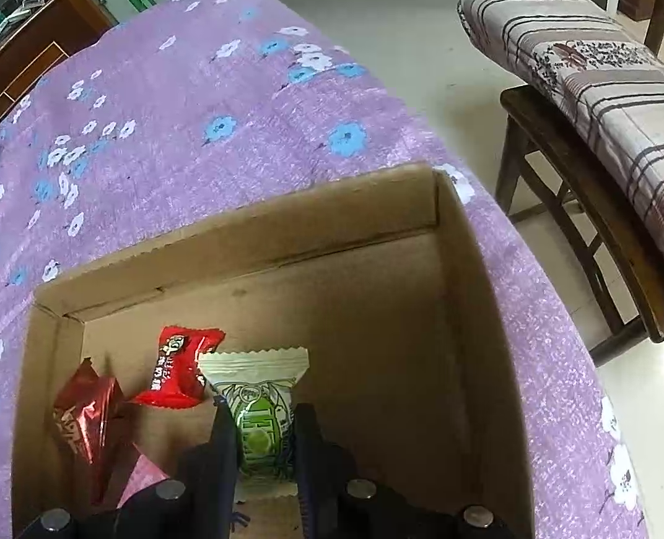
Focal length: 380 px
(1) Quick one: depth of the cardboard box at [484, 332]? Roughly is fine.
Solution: 104 millimetres.
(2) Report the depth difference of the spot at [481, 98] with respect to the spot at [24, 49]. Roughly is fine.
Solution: 476 millimetres.
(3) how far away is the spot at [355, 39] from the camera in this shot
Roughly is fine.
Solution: 1430 millimetres.
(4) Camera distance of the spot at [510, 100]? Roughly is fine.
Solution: 518 millimetres.
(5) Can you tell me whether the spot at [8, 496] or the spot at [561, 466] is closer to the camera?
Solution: The spot at [561, 466].
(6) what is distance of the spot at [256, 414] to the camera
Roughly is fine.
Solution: 103 millimetres.
